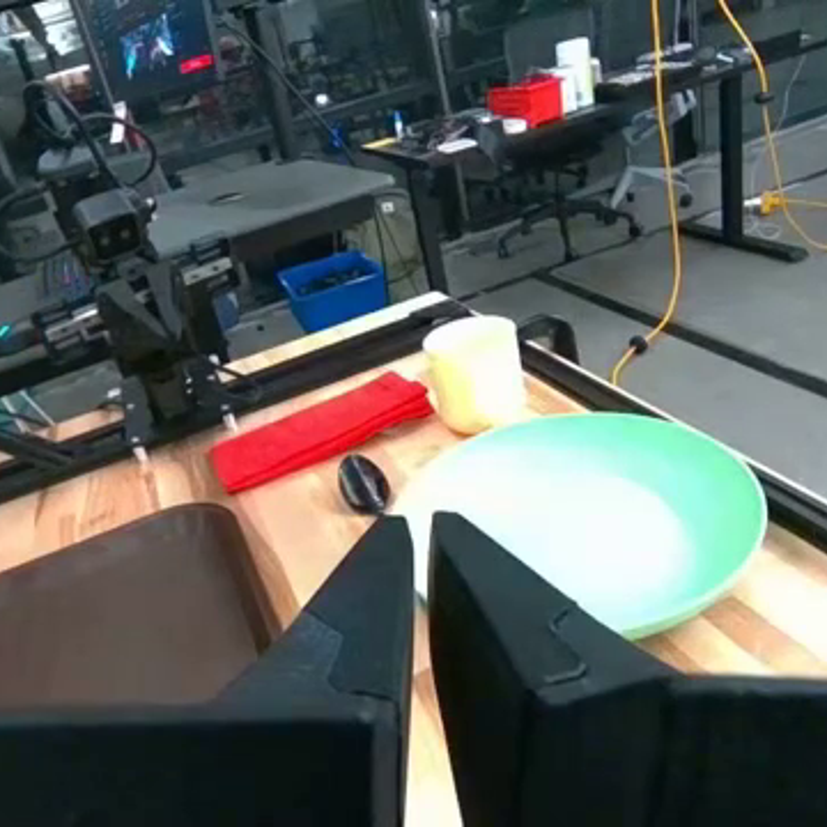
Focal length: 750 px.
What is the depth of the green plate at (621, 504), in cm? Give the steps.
Real size ≈ 25.3 cm
Edges: (414, 480), (751, 551)
Size in the image = √((751 - 414)² + (551 - 480)²) = 344 px
Distance from the camera = focal length × real size / size in the image = 750 × 25.3 / 344 = 55.2 cm
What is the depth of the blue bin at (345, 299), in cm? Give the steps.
Real size ≈ 40.9 cm
Edges: (291, 304), (383, 273)
Size in the image = √((383 - 291)² + (304 - 273)²) = 97 px
Distance from the camera = focal length × real size / size in the image = 750 × 40.9 / 97 = 316.2 cm
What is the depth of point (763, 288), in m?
2.833
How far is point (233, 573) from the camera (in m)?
0.597
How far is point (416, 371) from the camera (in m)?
0.856
